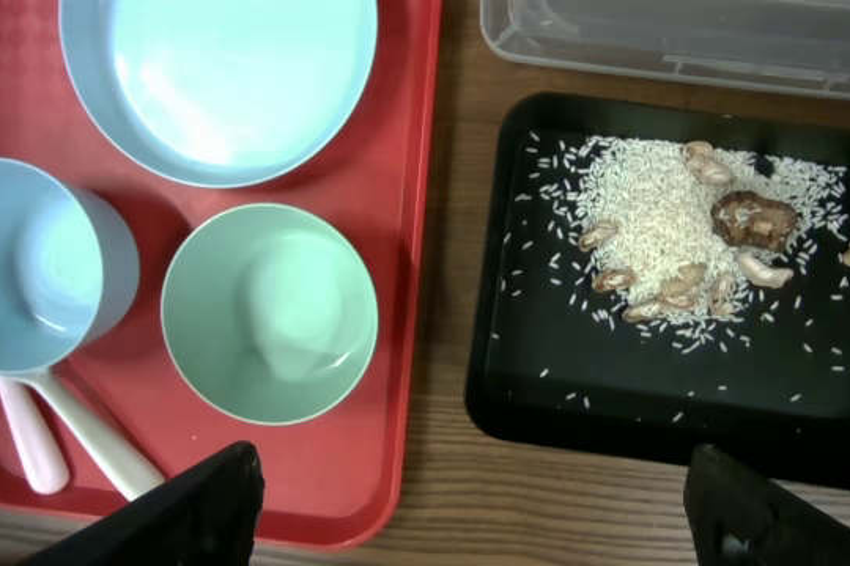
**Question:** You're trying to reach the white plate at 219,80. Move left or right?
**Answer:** Left, judging by the image.

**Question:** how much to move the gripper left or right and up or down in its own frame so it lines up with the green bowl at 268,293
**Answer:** It's 0.127 m left and 0.066 m down.

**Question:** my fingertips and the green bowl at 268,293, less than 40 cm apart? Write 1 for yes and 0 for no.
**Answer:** 1

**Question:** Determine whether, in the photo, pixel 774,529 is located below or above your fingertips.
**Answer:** Pixel 774,529 appears below the fingertips in the photo.

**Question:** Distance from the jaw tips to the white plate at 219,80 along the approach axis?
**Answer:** I'd say 0.255 m.

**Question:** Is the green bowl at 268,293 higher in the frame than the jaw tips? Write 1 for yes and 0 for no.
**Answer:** 1.

